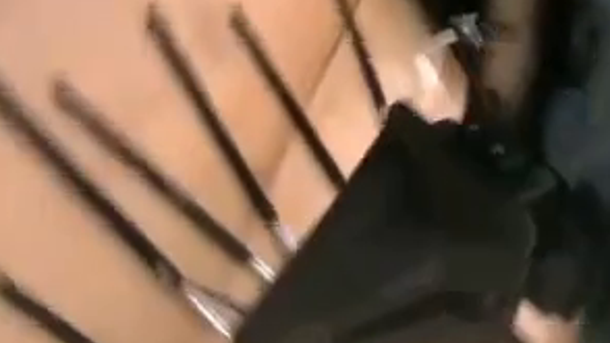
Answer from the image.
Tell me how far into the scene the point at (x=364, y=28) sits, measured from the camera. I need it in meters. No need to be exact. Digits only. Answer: 0.44
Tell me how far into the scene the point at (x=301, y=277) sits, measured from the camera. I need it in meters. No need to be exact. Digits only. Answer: 0.18
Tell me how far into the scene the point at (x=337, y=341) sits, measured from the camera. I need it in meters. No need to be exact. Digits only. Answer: 0.18
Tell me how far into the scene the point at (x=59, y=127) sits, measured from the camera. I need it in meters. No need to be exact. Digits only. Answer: 0.25
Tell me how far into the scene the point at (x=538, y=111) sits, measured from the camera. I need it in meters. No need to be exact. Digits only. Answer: 0.17
